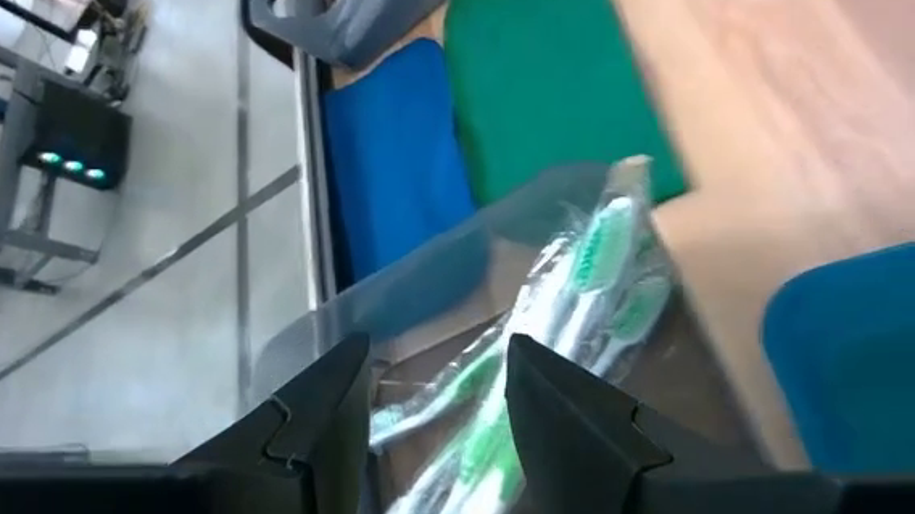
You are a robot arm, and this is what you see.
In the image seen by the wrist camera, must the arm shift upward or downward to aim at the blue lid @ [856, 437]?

down

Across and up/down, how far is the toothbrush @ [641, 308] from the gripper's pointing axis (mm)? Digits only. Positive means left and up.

(-84, -29)

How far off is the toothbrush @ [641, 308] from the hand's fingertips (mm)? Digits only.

127

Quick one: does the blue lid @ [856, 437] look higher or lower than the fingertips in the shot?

lower

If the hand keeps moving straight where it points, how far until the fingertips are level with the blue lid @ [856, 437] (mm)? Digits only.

47

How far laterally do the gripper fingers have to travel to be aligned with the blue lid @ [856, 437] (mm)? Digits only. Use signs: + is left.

-141

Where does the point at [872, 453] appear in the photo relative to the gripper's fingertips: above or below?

below

